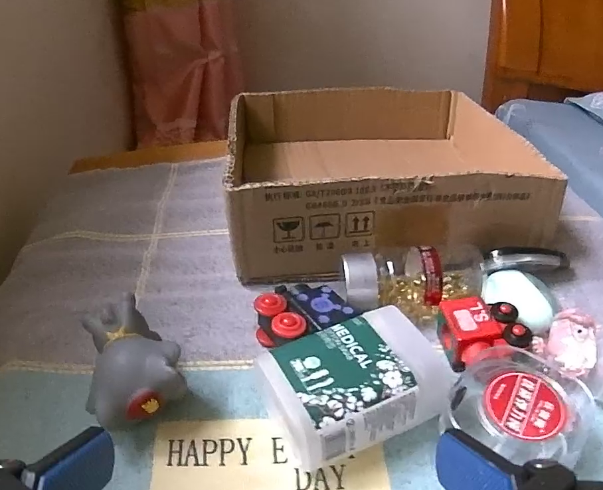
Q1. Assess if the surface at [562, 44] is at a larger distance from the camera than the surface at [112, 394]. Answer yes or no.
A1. yes

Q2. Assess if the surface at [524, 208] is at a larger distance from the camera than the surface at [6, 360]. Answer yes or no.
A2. yes

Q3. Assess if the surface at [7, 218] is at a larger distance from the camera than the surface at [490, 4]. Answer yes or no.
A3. no

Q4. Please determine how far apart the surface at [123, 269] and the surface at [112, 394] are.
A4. 15.7 centimetres

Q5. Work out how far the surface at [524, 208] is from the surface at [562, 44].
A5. 107.7 centimetres

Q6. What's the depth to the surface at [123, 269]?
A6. 36.8 centimetres

